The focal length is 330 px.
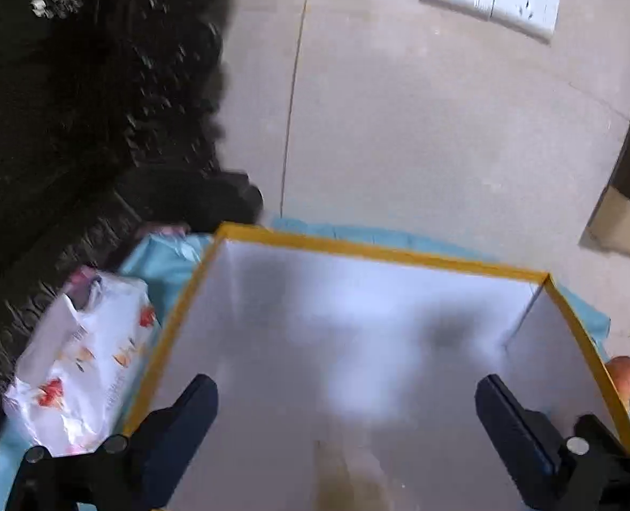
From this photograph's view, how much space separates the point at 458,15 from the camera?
283 mm

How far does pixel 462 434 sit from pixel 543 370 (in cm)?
10.4

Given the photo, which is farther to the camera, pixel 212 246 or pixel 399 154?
pixel 399 154

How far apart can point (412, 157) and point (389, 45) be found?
149mm

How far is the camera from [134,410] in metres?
0.132

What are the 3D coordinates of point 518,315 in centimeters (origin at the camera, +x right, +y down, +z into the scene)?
(21.9, 6.2, 30.2)

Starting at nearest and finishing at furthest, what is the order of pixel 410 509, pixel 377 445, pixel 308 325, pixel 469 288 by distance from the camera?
pixel 410 509, pixel 377 445, pixel 469 288, pixel 308 325

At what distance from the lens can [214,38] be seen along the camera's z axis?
27.9 centimetres

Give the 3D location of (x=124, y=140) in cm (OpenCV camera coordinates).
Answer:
(-24.3, -15.1, 35.1)

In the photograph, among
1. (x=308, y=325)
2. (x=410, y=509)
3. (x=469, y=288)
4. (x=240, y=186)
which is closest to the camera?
(x=410, y=509)

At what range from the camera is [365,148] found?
0.404 metres

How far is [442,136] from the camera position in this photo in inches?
14.76

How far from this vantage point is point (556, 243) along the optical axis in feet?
1.358

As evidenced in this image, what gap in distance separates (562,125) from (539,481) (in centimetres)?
44.6

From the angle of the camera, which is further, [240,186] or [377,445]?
[240,186]

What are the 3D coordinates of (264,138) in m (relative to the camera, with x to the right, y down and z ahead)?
(-0.069, -0.157, 0.417)

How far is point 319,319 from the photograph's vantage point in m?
0.329

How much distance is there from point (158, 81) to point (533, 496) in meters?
0.437

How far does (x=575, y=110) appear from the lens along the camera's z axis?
0.302 metres

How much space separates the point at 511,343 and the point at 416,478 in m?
0.200

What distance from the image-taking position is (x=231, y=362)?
0.984 feet

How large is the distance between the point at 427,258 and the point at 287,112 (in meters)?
0.258
